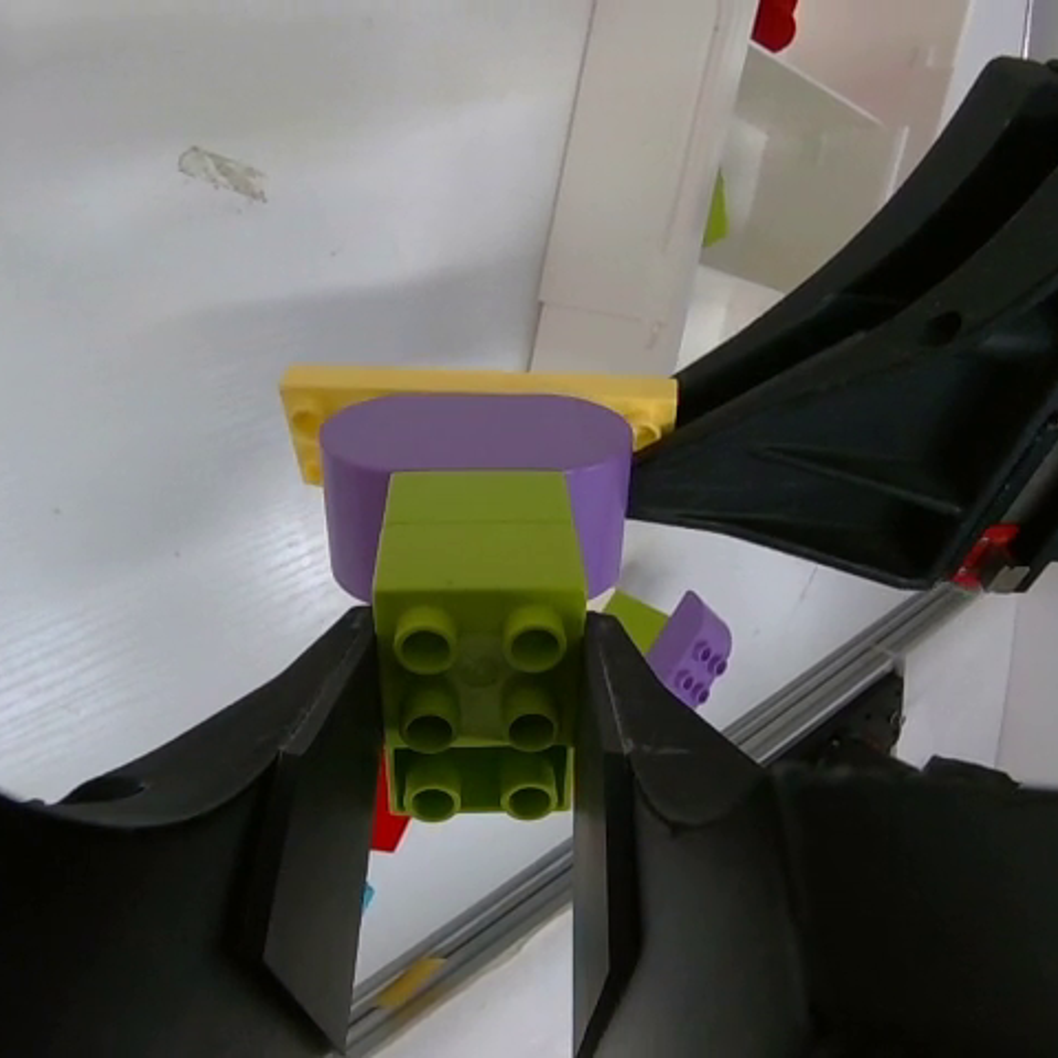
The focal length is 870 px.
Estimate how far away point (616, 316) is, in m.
0.34
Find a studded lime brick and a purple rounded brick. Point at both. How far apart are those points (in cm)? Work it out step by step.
Studded lime brick: at (479, 583), depth ≈ 12.8 cm
Purple rounded brick: at (380, 439), depth ≈ 17.1 cm
Gap across the image ≈ 3.3 cm
Depth gap = 17.1 - 12.8 = 4.3 cm
Total distance = sqrt(gap across the image^2 + depth gap^2) = sqrt(3.3^2 + 4.3^2) = 5.4 cm
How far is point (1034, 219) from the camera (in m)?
0.16
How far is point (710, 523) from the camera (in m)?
0.21
